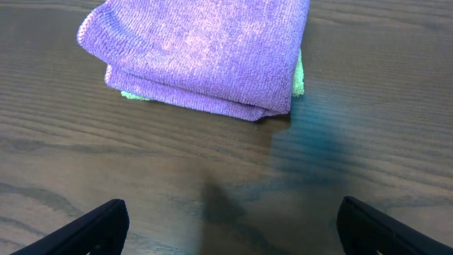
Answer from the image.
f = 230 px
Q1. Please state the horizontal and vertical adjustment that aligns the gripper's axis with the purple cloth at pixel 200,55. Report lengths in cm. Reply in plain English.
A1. You'd move 1.7 cm to the left and 4.9 cm up.

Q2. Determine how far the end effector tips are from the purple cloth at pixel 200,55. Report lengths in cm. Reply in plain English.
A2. Around 9.9 cm, I'd say.

